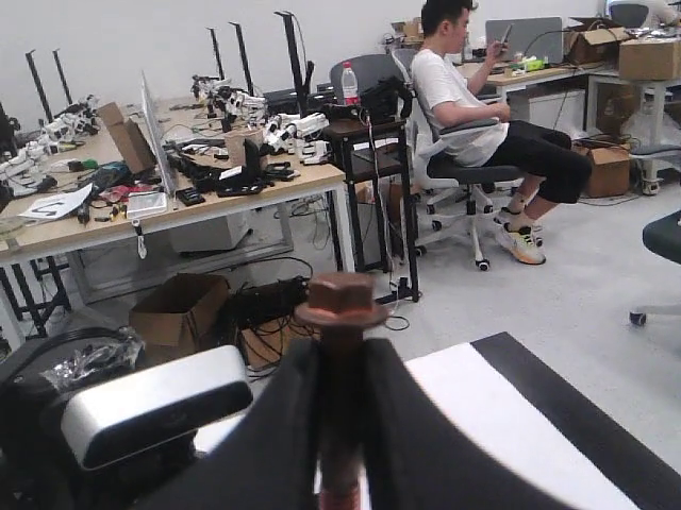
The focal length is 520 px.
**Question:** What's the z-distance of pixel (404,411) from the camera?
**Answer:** Estimated at 8.4 cm.

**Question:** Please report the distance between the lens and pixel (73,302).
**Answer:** Close to 280.7 cm.

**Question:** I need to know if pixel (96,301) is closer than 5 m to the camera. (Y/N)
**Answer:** Y.

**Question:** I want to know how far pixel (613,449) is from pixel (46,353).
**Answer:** Straight line: 64.5 cm.

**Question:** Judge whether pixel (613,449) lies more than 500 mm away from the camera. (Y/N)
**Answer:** Y.

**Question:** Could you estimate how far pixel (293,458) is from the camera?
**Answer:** 7.1 cm from the camera.

